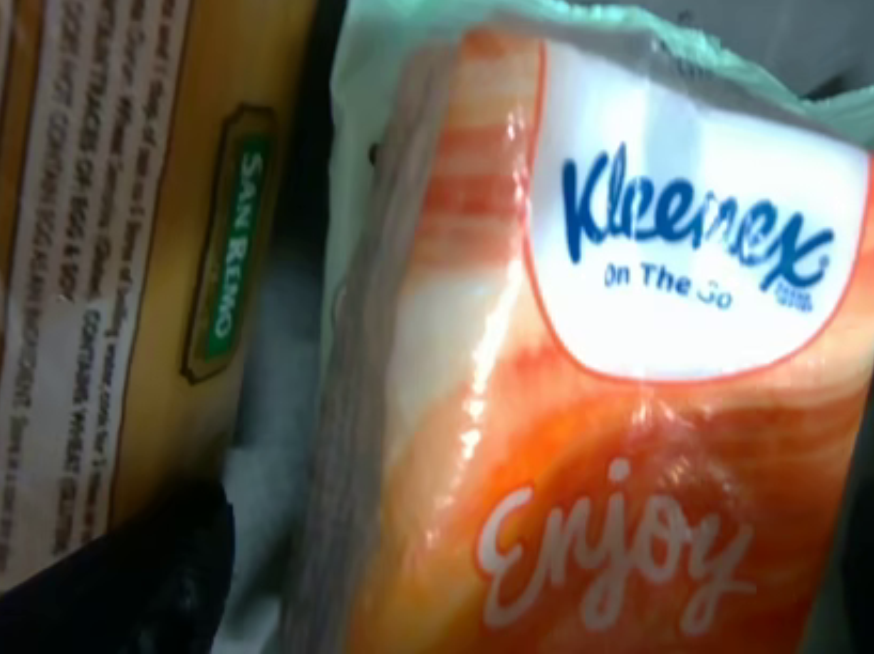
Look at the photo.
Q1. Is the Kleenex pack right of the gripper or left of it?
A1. Right.

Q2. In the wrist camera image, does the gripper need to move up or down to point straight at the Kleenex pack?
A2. Up.

